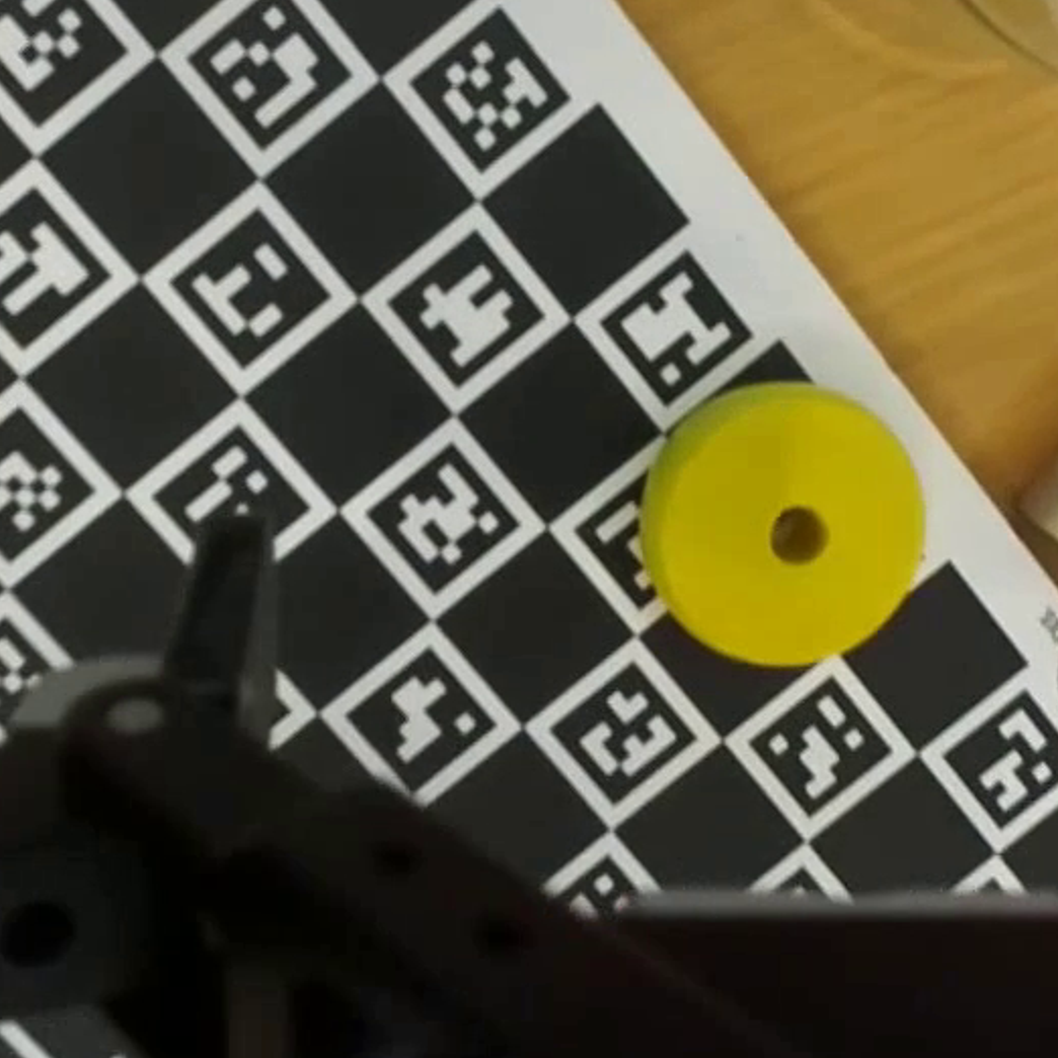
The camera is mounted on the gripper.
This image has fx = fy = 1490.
Question: In this image, is the holed yellow disc located at <783, 493> narrower than 5 centimeters? Reply YES or NO.
Answer: YES

Question: Estimate the camera's range to the checkered board located at <223, 205>.
Answer: 19.0 centimeters

Question: How far away from the viewer does the holed yellow disc located at <783, 493> sit?
Answer: 19.1 centimeters

